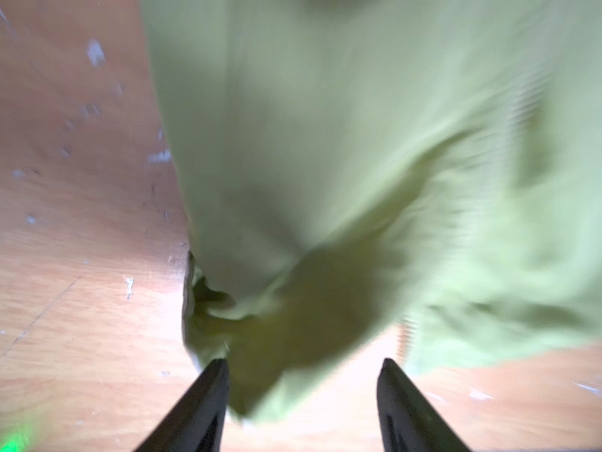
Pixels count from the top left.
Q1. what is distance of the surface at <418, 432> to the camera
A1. 7 centimeters

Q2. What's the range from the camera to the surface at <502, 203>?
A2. 15 centimeters

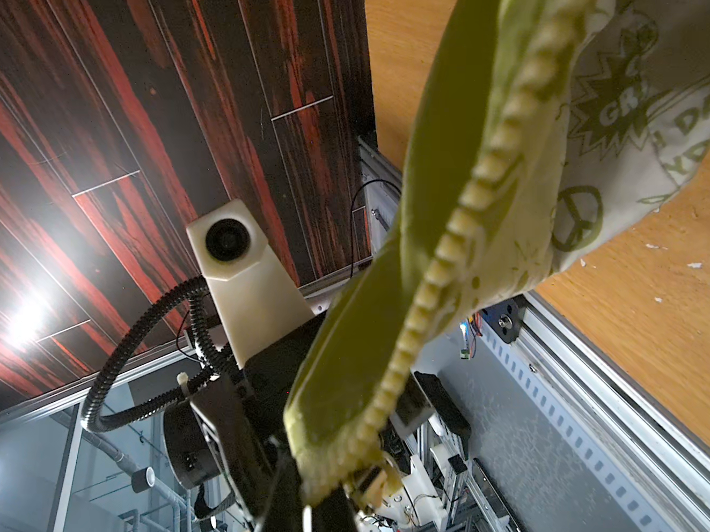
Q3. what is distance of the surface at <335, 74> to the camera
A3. 59 centimeters

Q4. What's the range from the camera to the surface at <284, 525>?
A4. 7 centimeters

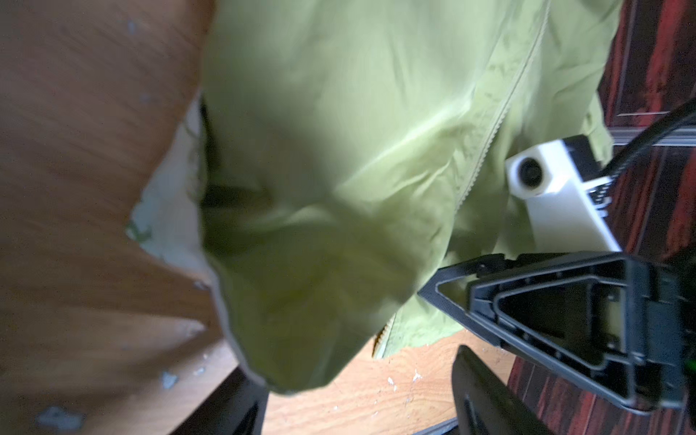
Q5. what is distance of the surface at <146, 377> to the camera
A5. 9 centimeters

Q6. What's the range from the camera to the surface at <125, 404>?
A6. 8 centimeters

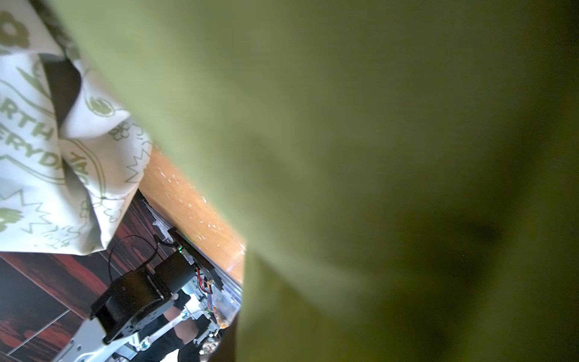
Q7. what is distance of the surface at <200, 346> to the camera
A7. 8 centimeters

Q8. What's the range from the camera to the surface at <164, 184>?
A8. 28 centimeters

